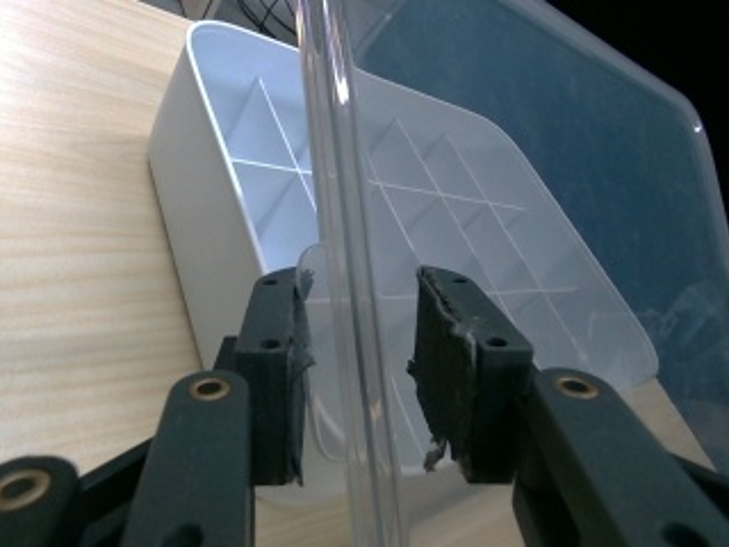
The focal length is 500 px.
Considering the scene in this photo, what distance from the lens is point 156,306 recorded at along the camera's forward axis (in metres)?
0.229

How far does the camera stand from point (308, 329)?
10.1cm

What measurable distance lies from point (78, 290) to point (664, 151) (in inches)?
12.15

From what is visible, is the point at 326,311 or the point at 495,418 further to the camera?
the point at 326,311

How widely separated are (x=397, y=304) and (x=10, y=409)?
15.0cm

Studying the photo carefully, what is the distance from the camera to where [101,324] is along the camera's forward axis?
207mm

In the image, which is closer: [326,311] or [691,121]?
[326,311]

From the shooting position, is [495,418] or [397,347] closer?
[495,418]

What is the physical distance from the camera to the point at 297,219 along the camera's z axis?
0.931ft

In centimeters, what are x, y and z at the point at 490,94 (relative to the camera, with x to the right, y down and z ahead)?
(5.0, -7.2, 20.4)

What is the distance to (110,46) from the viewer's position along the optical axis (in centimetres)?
30.6

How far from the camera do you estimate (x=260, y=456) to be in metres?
0.077

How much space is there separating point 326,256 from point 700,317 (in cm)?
26.1

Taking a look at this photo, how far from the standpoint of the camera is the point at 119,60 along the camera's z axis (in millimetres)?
304

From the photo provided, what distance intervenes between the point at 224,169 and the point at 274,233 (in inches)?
3.32

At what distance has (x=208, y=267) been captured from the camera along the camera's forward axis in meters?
0.216

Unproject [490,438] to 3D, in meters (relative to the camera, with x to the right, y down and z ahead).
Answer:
(0.020, 0.026, 0.080)

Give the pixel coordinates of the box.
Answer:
(238, 172)
